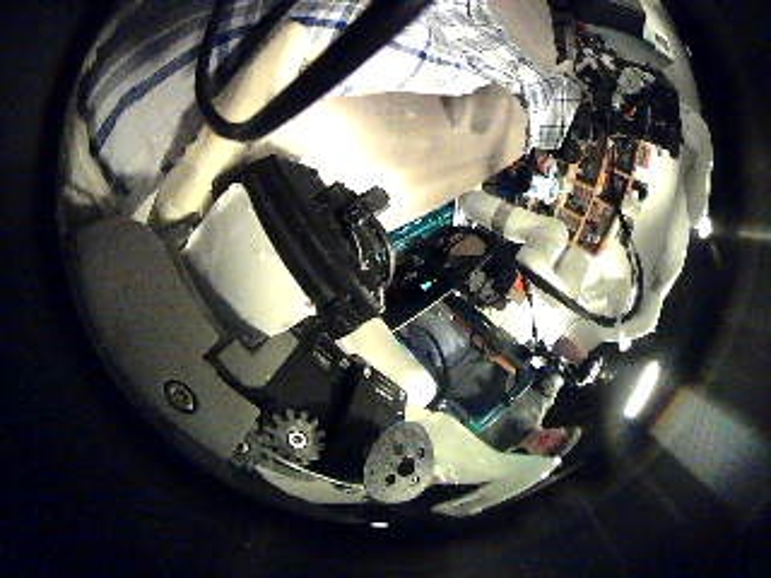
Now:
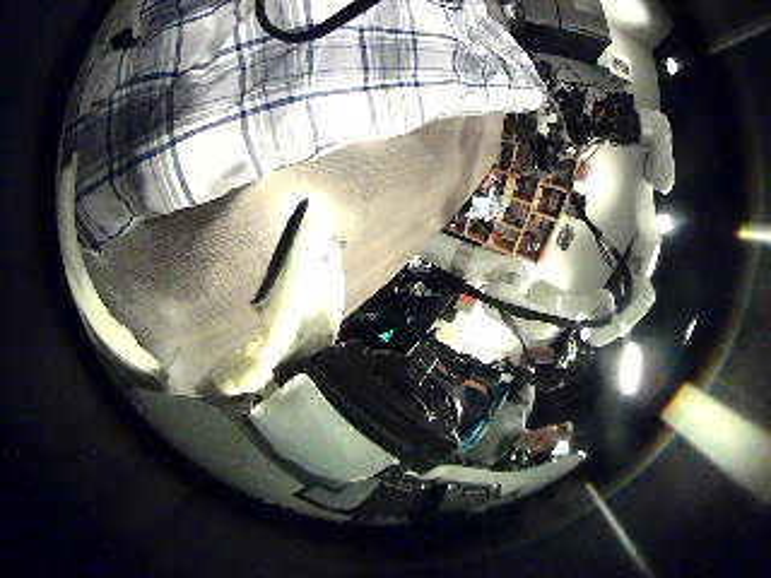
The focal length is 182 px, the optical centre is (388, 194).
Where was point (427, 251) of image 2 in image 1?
[472, 208]
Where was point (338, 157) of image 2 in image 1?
[383, 99]
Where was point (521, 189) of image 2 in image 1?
[584, 172]
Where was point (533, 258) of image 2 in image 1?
[591, 251]
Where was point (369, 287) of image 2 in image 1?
[409, 211]
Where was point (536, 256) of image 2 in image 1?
[594, 248]
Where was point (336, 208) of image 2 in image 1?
[382, 132]
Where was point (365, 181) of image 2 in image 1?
[402, 117]
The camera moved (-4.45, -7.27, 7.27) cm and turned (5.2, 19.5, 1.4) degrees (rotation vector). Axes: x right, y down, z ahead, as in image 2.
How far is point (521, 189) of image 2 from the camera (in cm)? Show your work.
Match in image 1: (584, 172)
Lens distortion: too large to triangulate
Estimated depth ≈ 206.9 cm
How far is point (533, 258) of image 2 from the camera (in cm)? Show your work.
Match in image 1: (591, 251)
Lens distortion: too large to triangulate
Estimated depth ≈ 199.3 cm
